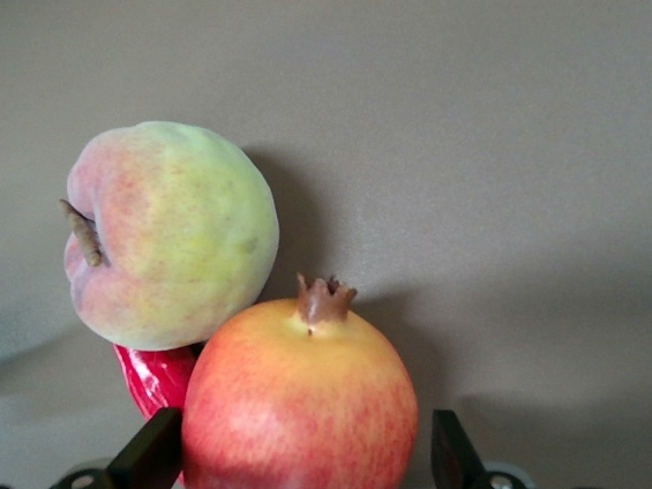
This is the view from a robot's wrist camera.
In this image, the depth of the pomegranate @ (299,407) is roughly one hundred fifteen millimetres.
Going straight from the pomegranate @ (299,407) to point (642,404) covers one hundred twenty-one millimetres.
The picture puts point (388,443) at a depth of one hundred twenty-one millimetres.
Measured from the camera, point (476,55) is one hundred seventy-two millimetres away.
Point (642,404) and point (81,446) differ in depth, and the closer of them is point (642,404).
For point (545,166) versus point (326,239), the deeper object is point (326,239).
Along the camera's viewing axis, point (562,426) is one hundred fifty-five millimetres out.
